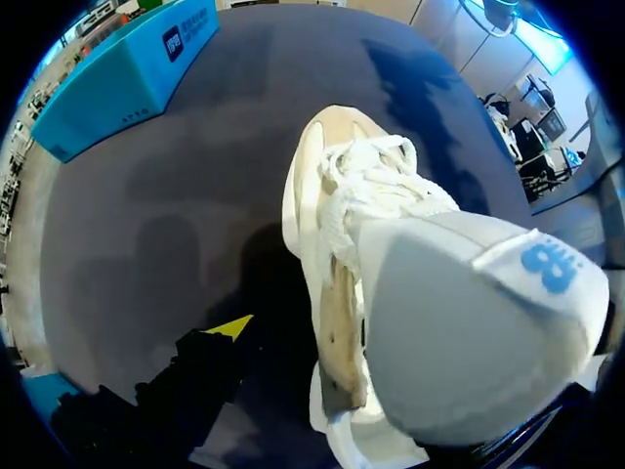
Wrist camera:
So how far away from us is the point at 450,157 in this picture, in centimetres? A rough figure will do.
Looks like 22 centimetres.
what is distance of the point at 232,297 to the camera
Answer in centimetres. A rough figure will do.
Looks like 16 centimetres.
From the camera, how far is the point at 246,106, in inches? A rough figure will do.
Around 8 inches.
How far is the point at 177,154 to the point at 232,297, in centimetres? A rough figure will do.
~16 centimetres
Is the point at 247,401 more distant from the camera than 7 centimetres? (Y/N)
Y
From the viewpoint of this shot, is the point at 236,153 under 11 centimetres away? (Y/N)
N
